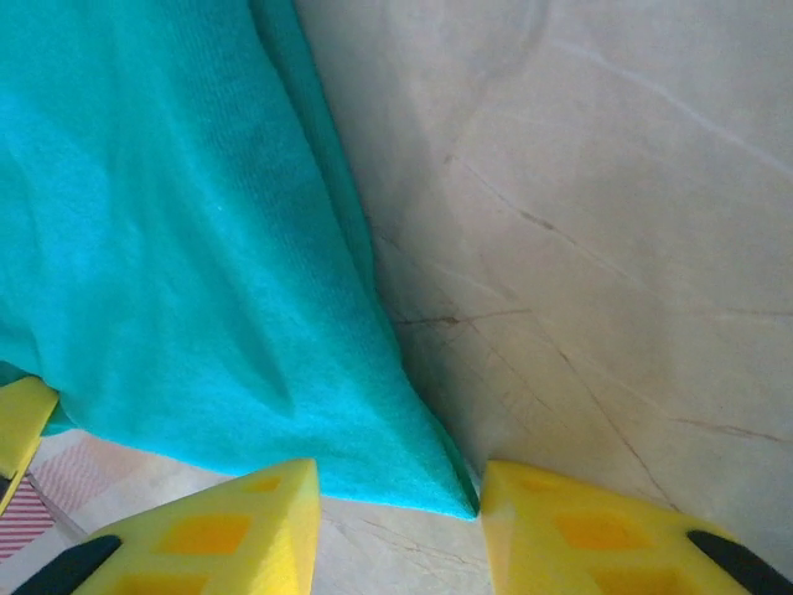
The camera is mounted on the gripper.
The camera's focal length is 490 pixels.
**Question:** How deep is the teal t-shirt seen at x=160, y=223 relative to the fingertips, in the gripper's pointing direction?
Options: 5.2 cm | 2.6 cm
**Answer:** 2.6 cm

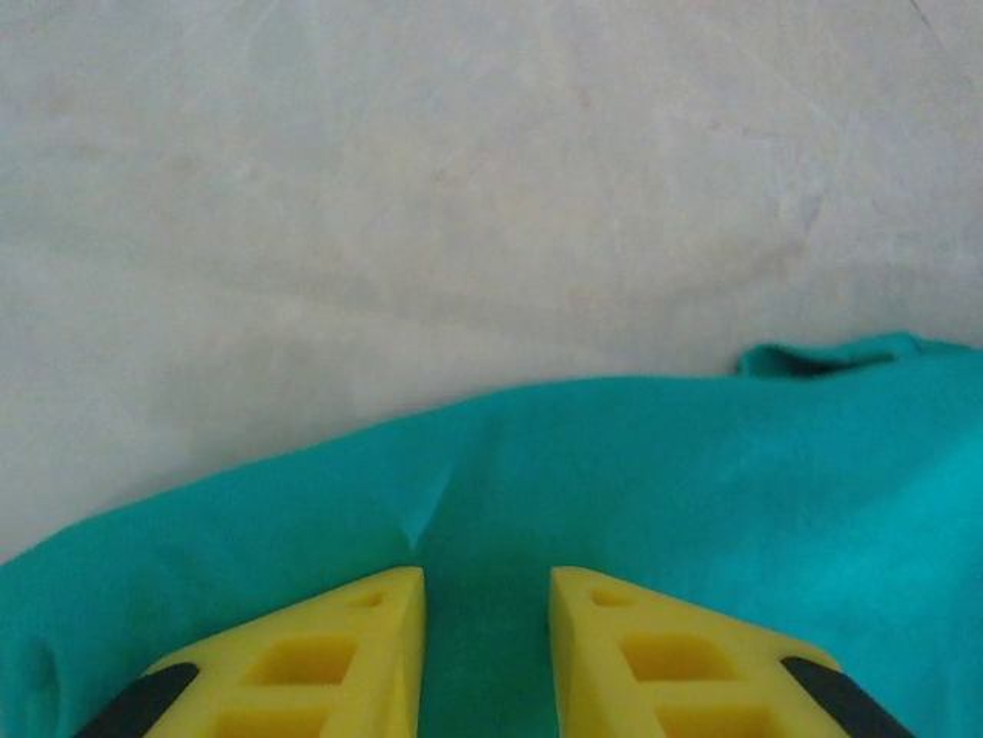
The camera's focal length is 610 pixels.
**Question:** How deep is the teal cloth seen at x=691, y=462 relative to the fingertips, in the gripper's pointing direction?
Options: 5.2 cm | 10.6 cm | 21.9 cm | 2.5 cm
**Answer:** 2.5 cm

